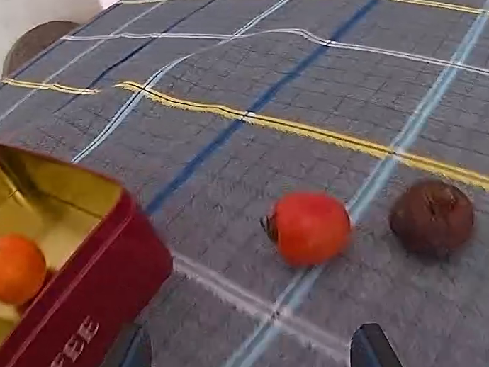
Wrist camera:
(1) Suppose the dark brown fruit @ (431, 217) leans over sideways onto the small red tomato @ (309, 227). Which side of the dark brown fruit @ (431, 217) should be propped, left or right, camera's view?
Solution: Left
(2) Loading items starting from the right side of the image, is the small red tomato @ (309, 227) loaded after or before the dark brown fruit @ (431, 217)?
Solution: After
